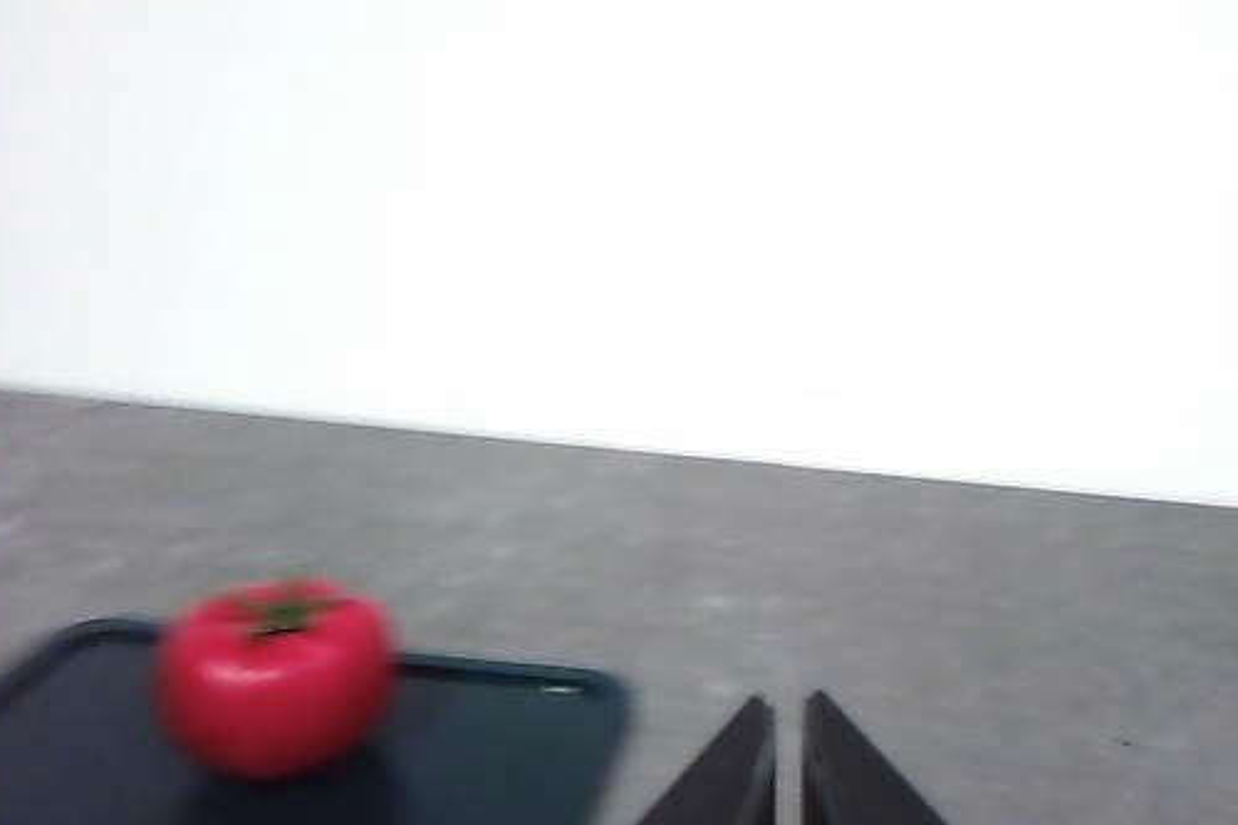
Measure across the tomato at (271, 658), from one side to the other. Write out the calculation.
Actual size ≈ 7.3 cm
Opposite edges: (253, 586), (299, 769)
Size in pixels = sqrt((299 - 253)^2 + (769 - 586)^2) = 189 px
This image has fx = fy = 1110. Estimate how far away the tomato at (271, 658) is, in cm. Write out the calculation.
Depth = focal length * actual size / size in pixels = 1110 * 7.3 / 189 = 42.9 cm
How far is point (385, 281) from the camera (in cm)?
74.1
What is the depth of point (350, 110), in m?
0.699
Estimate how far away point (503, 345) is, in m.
0.753
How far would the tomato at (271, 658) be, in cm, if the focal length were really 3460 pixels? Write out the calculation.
Depth = focal length * actual size / size in pixels = 3460 * 7.3 / 189 = 133.6 cm
